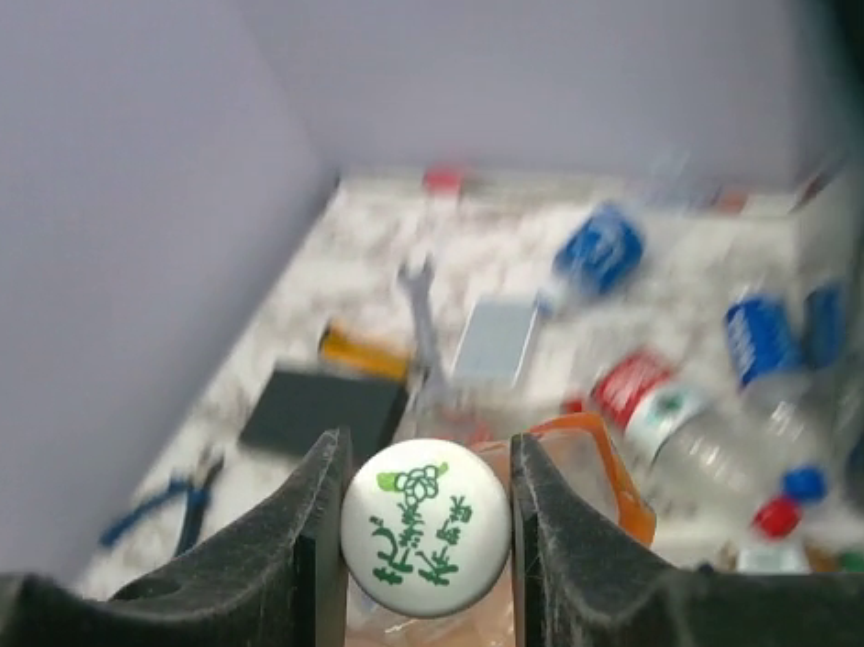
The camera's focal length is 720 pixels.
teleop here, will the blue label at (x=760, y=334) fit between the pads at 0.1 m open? Yes
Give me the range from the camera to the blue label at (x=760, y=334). Around 57.7 cm
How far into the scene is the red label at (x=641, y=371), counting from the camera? Around 59.7 cm
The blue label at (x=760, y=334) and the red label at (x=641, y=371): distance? Around 9.9 cm
